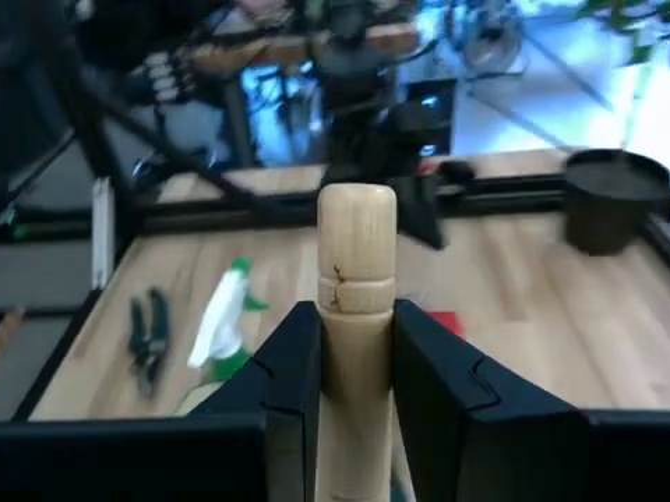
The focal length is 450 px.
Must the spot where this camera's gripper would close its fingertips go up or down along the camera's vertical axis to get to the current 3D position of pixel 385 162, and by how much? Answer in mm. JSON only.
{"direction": "up", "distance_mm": 104}

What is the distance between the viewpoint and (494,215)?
66.3cm

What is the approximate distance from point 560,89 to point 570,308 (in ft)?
9.53

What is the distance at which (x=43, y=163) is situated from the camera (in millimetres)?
2857

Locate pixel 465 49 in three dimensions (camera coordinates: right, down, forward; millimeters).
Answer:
(876, -1361, 3081)

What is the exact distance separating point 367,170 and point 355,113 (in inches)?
2.47

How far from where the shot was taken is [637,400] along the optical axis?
1.398 ft

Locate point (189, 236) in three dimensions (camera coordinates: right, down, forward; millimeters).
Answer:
(-226, -23, 695)

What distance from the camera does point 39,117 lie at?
281.2cm

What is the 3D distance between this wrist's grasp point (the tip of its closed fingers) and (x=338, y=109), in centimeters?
37.8

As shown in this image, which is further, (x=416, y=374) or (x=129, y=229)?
(x=129, y=229)

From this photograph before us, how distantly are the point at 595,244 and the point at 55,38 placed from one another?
0.69 meters

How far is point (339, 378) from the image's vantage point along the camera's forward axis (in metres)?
0.10

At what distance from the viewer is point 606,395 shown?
43.3cm

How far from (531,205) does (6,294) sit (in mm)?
2097

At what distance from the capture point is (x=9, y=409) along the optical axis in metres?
0.47

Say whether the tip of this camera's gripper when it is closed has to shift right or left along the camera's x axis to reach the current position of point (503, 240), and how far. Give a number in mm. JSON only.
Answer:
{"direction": "right", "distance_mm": 218}

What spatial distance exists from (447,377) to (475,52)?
3435 mm

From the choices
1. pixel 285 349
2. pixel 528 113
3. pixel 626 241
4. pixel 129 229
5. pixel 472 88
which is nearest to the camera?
pixel 285 349

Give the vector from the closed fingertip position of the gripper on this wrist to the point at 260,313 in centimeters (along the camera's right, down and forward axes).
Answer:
(-9.9, 5.8, 44.8)

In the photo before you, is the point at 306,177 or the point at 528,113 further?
the point at 528,113

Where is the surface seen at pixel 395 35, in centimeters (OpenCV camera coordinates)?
(16.9, -60.5, 127.5)

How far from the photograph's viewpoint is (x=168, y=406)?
464 mm

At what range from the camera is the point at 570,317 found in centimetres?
50.7

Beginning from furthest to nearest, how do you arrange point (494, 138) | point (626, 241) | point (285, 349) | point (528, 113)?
point (528, 113) → point (494, 138) → point (626, 241) → point (285, 349)

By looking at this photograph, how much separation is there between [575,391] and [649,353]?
95 mm

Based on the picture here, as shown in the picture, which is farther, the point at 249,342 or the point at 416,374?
the point at 249,342
